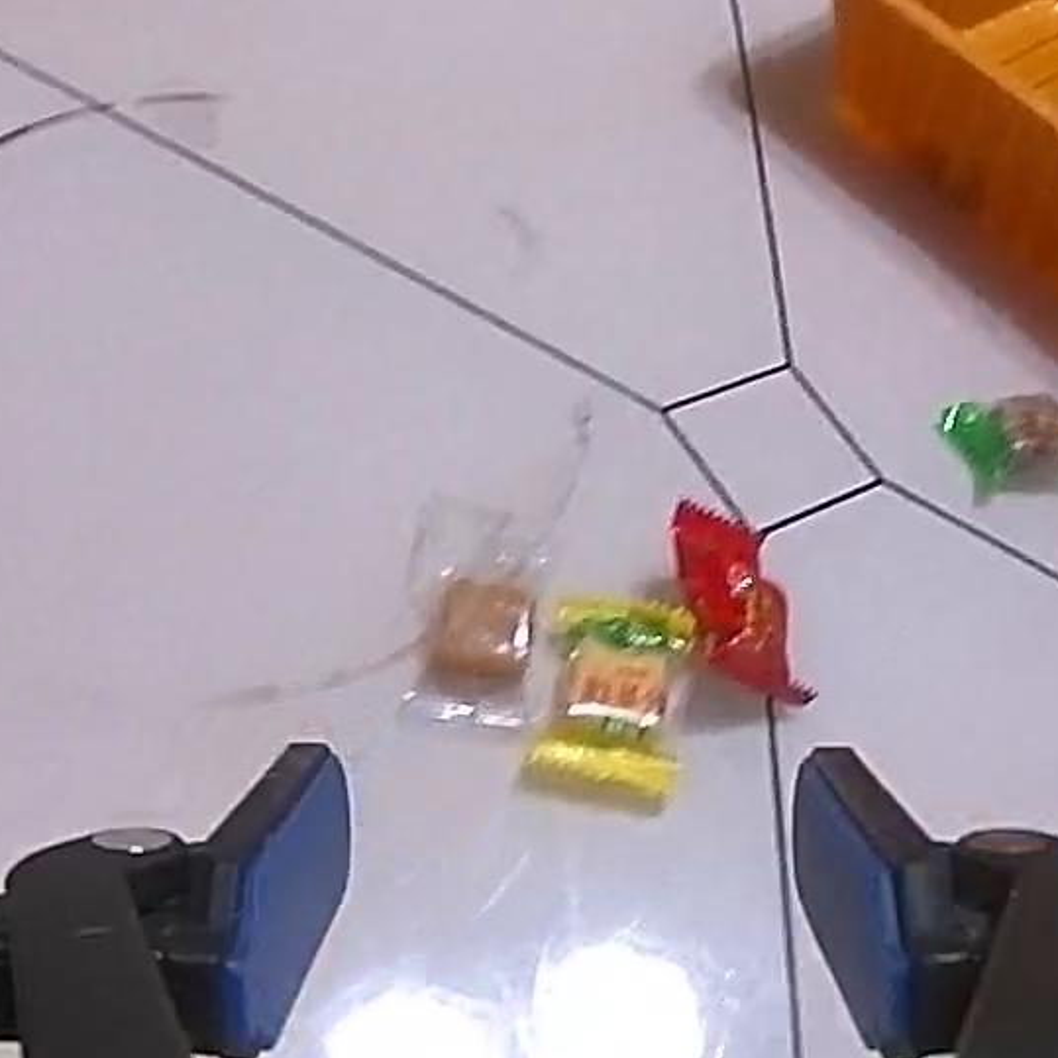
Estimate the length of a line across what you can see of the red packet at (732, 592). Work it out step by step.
True size ≈ 4.6 cm
Opposite edges: (706, 508), (764, 696)
Size in pixels = √((764 - 706)² + (696 - 508)²) = 197 px
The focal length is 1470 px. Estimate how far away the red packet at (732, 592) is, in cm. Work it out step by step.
Depth = focal length · true size / size in pixels = 1470 · 4.6 / 197 = 34.3 cm
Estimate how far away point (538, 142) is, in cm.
45.9
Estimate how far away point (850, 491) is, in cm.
39.2
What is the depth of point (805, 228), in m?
0.46
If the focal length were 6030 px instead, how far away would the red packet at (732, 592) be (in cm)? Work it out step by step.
Depth = focal length · true size / size in pixels = 6030 · 4.6 / 197 = 140.8 cm
